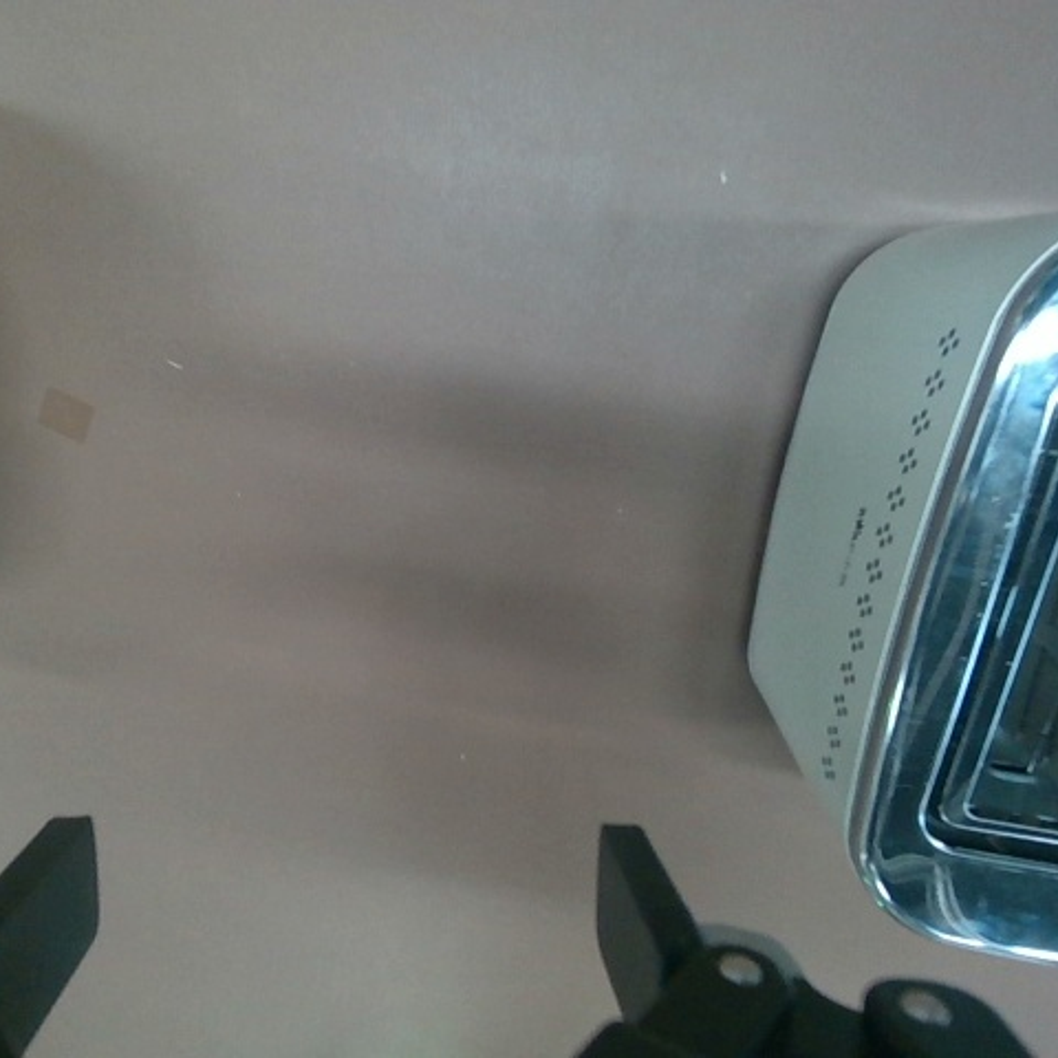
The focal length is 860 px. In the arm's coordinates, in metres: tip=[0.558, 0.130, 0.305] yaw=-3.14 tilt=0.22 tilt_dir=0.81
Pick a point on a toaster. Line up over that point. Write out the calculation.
Toaster: pixel (931, 629)
Going straight down, the gripper lands at: (472, 490)
Gap right in the picture ≈ 0.158 m
Gap up in the picture ≈ 0.000 m
Picture right, in the arm's axes = (cos(yaw), sin(yaw)) = (cos(-3.14), sin(-3.14)) = (-1.000, -0.002)
Picture up, in the arm's axes = (-sin(yaw), cos(yaw)) = (0.002, -1.000)
Move = gap right × picture right + gap up × picture up = 0.158 × (-1.000, -0.002) + 0.000 × (0.002, -1.000) = (-0.158, 0.000) m
New position = tip + move = (0.558, 0.130) + (-0.158, 0.000) = (0.400, 0.130) m
Length of the move = √((-0.158)² + 0.000²) = 0.158 m
Lined up before the move (within 0.02 m)? 0.158 ≥ 0.02, so no
